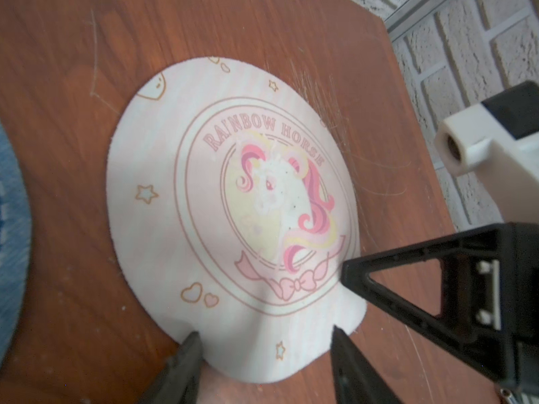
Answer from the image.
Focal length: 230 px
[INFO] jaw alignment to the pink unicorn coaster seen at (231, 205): left: 2.0 centimeters, up: 3.2 centimeters
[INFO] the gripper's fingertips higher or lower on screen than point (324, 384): higher
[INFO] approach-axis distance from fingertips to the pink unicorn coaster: 4.9 centimeters
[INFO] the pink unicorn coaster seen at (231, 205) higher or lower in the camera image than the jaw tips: higher
